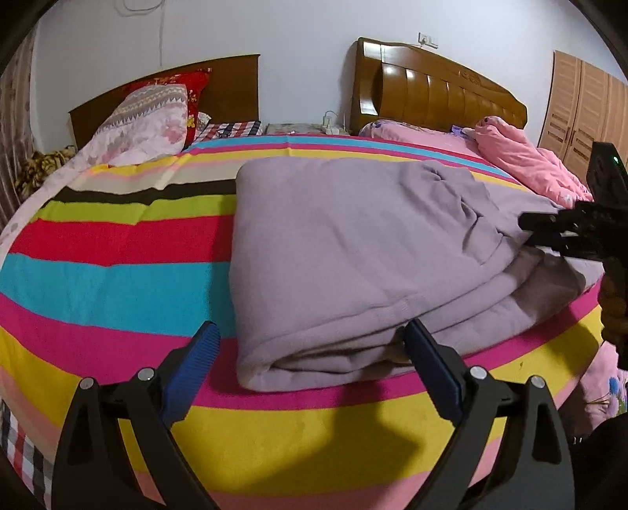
Does the striped sheet near (118, 274) fall at a range of less than 300 mm from the camera?
Yes
What distance separates the point at (334, 308) from the camera?
Its depth is about 113 mm.
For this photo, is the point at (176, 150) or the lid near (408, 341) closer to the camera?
I'd need a view that shows the lid, and this one doesn't.
Estimate the distance between the camera and the point at (214, 152).
387 mm.
